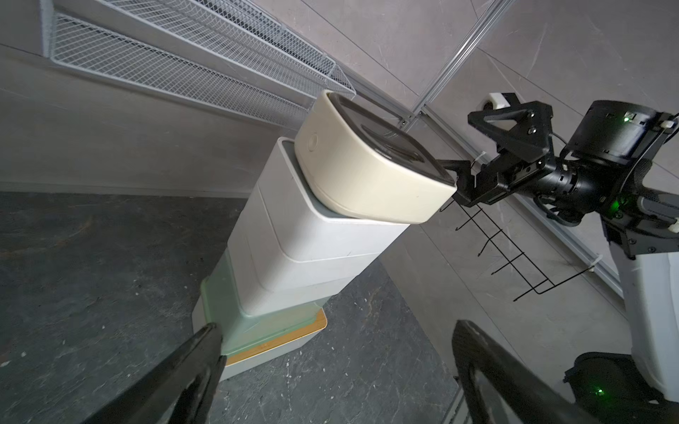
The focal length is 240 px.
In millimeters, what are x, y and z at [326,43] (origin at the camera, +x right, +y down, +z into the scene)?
(-27, -336, 533)

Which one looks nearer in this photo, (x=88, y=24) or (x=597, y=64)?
(x=88, y=24)

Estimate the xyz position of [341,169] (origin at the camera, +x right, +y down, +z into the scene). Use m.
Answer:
(0.002, -0.026, 0.196)

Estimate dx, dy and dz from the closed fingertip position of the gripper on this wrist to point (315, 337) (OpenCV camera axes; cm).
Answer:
(-5.2, 23.8, 44.7)

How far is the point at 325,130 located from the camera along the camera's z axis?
0.670 ft

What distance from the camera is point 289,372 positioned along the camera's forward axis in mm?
462

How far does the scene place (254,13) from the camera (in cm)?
41.0

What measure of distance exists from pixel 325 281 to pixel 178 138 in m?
0.450

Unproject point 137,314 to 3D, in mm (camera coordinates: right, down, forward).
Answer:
(-328, 170, 387)

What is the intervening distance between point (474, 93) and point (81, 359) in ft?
3.424

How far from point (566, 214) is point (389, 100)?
0.548 m

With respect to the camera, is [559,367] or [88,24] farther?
[559,367]

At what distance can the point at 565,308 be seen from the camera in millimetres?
606

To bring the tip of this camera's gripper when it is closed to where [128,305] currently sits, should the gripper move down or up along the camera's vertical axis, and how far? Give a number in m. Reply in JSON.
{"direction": "down", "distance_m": 0.107}

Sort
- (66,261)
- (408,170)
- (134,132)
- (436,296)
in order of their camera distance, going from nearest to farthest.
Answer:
(408,170), (66,261), (134,132), (436,296)

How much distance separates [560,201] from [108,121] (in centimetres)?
72.3

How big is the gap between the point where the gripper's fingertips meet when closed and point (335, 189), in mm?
125

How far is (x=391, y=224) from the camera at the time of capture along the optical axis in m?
0.278

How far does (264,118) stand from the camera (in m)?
0.583

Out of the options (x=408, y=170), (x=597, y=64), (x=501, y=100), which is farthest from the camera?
(x=597, y=64)

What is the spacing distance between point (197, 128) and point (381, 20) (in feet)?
1.581

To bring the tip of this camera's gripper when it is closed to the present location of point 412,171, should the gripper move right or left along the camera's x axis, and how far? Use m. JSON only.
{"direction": "right", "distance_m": 0.067}

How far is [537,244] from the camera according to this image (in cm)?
64.1

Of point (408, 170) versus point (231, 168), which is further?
point (231, 168)

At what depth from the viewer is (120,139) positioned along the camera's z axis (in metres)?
0.461

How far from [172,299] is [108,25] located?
1.361ft

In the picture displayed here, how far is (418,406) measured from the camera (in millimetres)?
582
